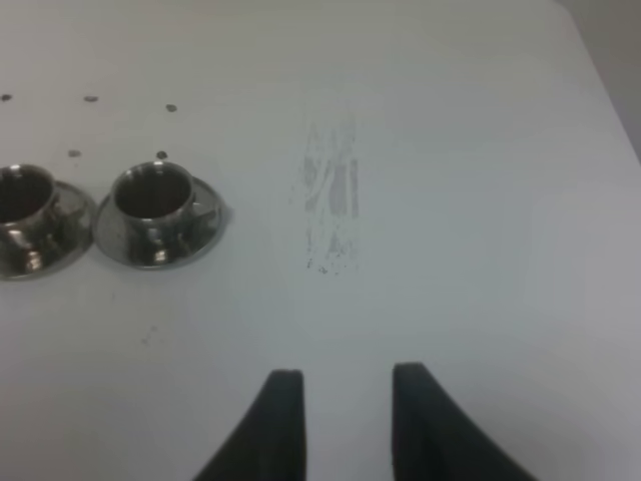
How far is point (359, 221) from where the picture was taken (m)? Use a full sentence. From where the picture was taken, point (359, 221) is about 0.468 meters away.
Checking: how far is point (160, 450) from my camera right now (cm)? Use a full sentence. The camera sees point (160, 450) at a depth of 35.4 centimeters.
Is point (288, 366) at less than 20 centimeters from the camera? nope
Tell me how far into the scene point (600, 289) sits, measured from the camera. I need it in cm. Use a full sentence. From the lens, point (600, 289) is about 43.4 centimeters away.
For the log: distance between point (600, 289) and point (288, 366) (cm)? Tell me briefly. Straight-line distance, point (600, 289) to point (288, 366): 22.9 centimeters.
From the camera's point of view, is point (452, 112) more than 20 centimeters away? yep
